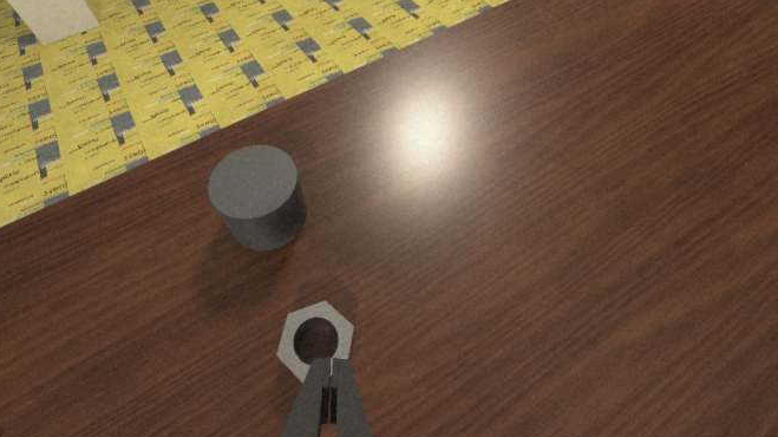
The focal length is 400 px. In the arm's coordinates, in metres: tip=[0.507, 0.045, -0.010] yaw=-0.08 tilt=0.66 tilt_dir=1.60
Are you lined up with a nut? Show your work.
Nut: at (305, 325)
Spot straight below the gripper: (342, 394)
Gap right in the image ≈ -0.018 m
Gap up in the image ≈ 0.028 m
Image right, in the arm's axes = (cos(yaw), sin(yaw)) = (cos(-0.08), sin(-0.08)) = (0.997, -0.080)
Image up, in the arm's axes = (-sin(yaw), cos(yaw)) = (0.080, 0.997)
Move = gap right × image right + gap up × image up = -0.018 × (0.997, -0.080) + 0.028 × (0.080, 0.997) = (-0.016, 0.029) m
Goal = tip + move = (0.507, 0.045) + (-0.016, 0.029) = (0.491, 0.074) m
Distance to move = √((-0.016)² + 0.029²) = 0.033 m
Lined up (within 0.02 m)? 0.033 ≥ 0.02, so no
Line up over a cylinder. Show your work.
Cylinder: at (259, 196)
Spot straight below the gripper: (342, 394)
Gap right in the image ≈ -0.044 m
Gap up in the image ≈ 0.084 m
Image right, in the arm's axes = (cos(yaw), sin(yaw)) = (cos(-0.08), sin(-0.08)) = (0.997, -0.080)
Image up, in the arm's axes = (-sin(yaw), cos(yaw)) = (0.080, 0.997)
Move = gap right × image right + gap up × image up = -0.044 × (0.997, -0.080) + 0.084 × (0.080, 0.997) = (-0.037, 0.087) m
Goal = tip + move = (0.507, 0.045) + (-0.037, 0.087) = (0.470, 0.132) m
Distance to move = √((-0.037)² + 0.087²) = 0.095 m
Lined up to begin with (within 0.02 m)? 0.095 ≥ 0.02, so no
